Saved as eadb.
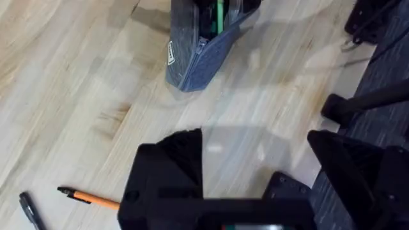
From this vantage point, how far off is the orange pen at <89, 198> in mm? The orange pen at <89, 198> appears at a camera distance of 409 millimetres.
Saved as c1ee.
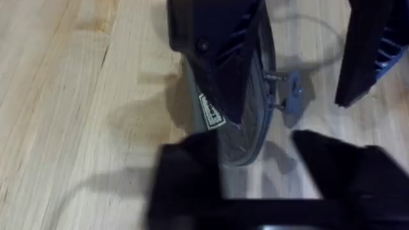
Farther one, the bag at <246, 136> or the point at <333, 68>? Between the bag at <246, 136> and the point at <333, 68>, the greater distance from the camera belongs to the point at <333, 68>.
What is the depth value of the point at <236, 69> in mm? From the look of it, the point at <236, 69> is 125 millimetres from the camera.
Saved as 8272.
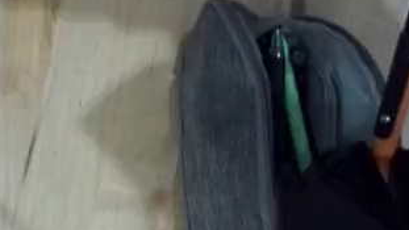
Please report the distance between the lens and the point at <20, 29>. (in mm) The image puts the point at <20, 29> at a depth of 308 millimetres.
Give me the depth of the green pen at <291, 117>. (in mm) From where the picture was taken, the green pen at <291, 117> is about 295 millimetres away.
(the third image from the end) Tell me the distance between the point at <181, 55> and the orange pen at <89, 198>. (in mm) The distance from the point at <181, 55> to the orange pen at <89, 198> is 295 millimetres.
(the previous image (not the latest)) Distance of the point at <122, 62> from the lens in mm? The point at <122, 62> lies at roughly 281 millimetres from the camera.
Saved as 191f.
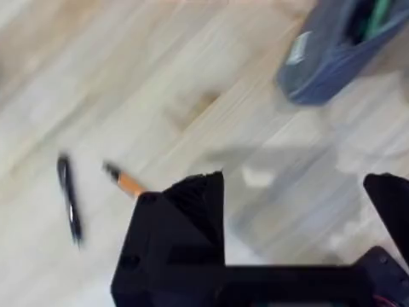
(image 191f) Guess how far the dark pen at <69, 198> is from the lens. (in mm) Along the camera's viewing axis, the dark pen at <69, 198> is 455 millimetres out.
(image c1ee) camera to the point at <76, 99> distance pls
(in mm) The image puts the point at <76, 99> at a depth of 261 millimetres.
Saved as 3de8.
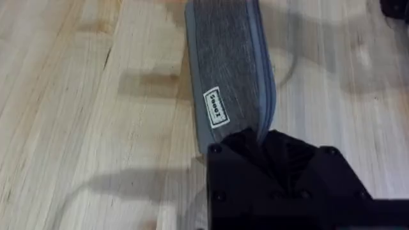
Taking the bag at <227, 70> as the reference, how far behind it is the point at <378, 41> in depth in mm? The depth of the point at <378, 41> exceeds that of the bag at <227, 70> by 119 millimetres.
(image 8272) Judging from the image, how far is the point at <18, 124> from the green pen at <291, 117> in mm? Straight-line distance, the point at <18, 124> to the green pen at <291, 117>: 167 millimetres.
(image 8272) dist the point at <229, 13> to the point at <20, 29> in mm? In the real scene, the point at <229, 13> and the point at <20, 29> are separated by 136 millimetres, point to point.
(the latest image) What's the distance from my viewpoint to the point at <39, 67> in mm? Along the camera's viewing axis, the point at <39, 67> is 270 millimetres out.
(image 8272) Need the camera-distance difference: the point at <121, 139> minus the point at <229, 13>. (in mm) The extra depth of the point at <121, 139> over the point at <229, 13> is 67 millimetres.
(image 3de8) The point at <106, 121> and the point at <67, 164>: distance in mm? The 3D distance between the point at <106, 121> and the point at <67, 164> comes to 58 millimetres.
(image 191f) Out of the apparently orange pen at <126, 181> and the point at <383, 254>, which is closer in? Of the apparently orange pen at <126, 181> and the point at <383, 254>, the camera is closer to the point at <383, 254>.
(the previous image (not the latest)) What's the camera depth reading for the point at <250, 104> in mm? The camera sees the point at <250, 104> at a depth of 427 millimetres.
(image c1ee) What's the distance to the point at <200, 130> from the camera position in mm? From the lens, the point at <200, 130> is about 244 millimetres away.
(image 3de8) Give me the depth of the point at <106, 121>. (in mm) The scene depth at the point at <106, 121> is 258 millimetres.
